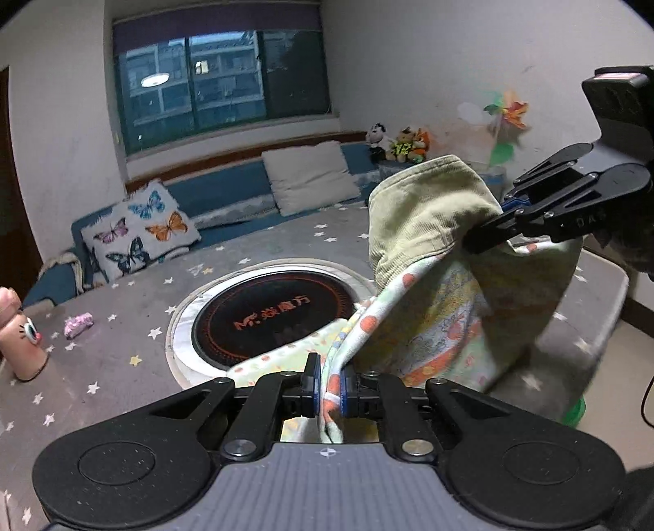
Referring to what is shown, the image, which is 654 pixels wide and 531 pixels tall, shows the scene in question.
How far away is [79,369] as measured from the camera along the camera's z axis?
1.059ft

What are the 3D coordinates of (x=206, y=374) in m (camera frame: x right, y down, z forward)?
(-0.143, 0.101, 0.320)

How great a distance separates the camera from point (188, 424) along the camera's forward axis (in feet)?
0.213

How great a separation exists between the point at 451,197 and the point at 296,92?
308.4 centimetres

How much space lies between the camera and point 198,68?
2.030 meters

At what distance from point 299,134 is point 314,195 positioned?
1.107 meters

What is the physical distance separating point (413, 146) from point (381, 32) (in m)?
1.087

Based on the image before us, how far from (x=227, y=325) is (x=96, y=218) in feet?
5.402

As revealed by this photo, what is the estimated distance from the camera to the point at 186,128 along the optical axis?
2244mm

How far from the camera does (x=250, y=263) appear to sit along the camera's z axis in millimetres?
560

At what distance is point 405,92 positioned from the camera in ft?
6.408

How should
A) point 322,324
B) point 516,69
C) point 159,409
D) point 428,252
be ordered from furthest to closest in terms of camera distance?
1. point 516,69
2. point 322,324
3. point 428,252
4. point 159,409

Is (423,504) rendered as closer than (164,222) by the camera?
Yes

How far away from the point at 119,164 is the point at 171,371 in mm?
1974

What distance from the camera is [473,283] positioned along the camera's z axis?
209 millimetres

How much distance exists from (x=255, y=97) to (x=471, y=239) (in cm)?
296.8

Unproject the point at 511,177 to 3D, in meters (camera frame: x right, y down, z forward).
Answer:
(1.108, -0.668, 1.527)

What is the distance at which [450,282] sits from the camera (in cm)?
19.6

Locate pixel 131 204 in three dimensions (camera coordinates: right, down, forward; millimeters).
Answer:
(-1148, -478, 1443)

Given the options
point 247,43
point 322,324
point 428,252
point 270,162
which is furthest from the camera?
point 247,43

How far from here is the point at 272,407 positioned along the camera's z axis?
7.9cm

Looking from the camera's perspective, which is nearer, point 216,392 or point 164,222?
point 216,392

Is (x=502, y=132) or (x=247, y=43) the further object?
(x=247, y=43)
